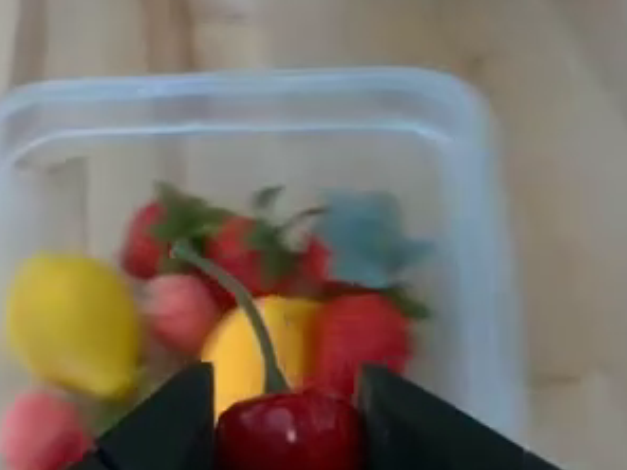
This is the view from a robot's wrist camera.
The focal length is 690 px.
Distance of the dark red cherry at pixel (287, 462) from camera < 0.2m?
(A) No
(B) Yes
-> B
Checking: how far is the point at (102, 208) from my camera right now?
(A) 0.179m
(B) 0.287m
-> B
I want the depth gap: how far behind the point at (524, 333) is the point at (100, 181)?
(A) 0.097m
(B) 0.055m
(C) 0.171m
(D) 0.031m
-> B
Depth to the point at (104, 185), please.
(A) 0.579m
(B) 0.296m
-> B
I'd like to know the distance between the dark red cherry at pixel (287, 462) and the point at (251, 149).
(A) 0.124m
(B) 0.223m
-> B
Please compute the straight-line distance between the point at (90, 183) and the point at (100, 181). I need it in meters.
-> 0.005m
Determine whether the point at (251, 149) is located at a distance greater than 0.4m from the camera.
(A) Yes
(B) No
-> B
